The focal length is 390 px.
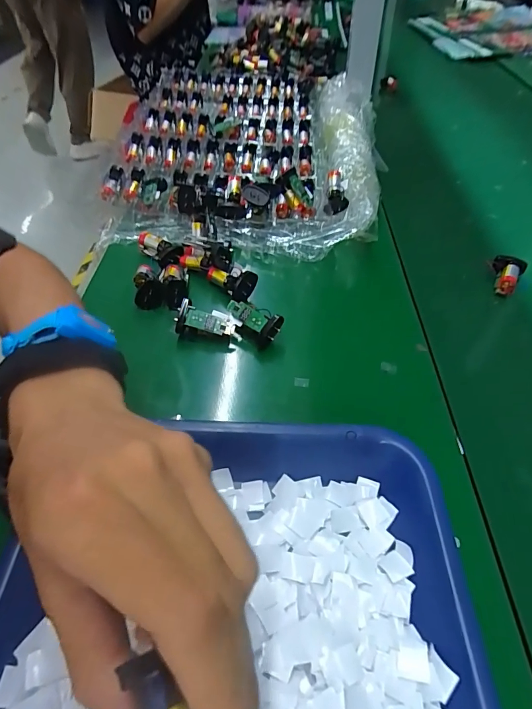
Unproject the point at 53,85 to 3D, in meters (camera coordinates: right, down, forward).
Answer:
(-1.093, -1.381, 2.030)

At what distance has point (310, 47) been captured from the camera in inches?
35.21

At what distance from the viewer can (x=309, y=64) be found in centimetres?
86.5

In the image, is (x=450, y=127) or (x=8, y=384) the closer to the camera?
(x=8, y=384)

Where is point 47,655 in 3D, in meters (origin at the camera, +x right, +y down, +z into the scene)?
(-0.112, 0.155, 0.202)

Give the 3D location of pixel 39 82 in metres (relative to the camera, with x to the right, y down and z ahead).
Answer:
(-1.177, -1.415, 2.060)

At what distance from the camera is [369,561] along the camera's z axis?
24.4 centimetres

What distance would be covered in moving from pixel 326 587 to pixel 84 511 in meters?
0.175

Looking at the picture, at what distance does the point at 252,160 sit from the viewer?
0.573 metres

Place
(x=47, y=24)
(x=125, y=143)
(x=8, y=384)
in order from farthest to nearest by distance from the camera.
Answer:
(x=47, y=24) → (x=125, y=143) → (x=8, y=384)

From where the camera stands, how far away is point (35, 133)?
2265mm

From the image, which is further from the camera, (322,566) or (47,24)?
(47,24)

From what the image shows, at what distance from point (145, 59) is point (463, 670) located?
151.1cm

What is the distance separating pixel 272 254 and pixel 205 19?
1311 mm

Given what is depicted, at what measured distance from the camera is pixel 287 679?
19.3cm

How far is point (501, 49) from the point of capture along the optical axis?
3.558 ft

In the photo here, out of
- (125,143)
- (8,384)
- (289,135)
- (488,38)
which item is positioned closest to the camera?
(8,384)

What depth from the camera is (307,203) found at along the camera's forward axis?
1.584 ft

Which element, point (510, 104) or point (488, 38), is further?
point (488, 38)

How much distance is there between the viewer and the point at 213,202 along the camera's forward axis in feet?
1.523

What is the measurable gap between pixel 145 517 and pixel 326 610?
164 millimetres

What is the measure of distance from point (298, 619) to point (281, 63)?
99.0 cm

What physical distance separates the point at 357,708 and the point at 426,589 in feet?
0.228
